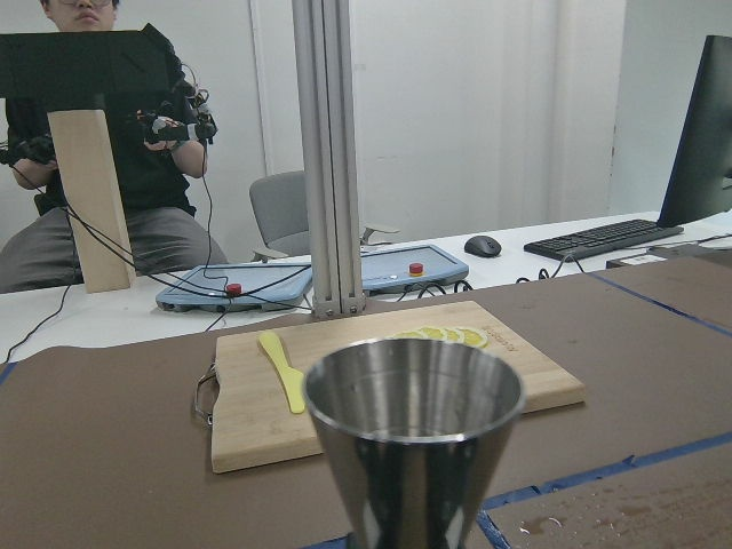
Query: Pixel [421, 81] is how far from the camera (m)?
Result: 2.613 metres
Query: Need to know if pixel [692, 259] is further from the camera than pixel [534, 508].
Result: yes
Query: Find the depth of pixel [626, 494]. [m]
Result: 0.371 metres
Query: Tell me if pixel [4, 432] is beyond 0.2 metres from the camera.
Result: yes
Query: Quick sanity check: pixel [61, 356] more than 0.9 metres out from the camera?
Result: no
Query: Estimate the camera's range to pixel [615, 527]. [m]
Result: 0.344 metres
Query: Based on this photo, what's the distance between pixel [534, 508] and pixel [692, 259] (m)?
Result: 0.691 metres
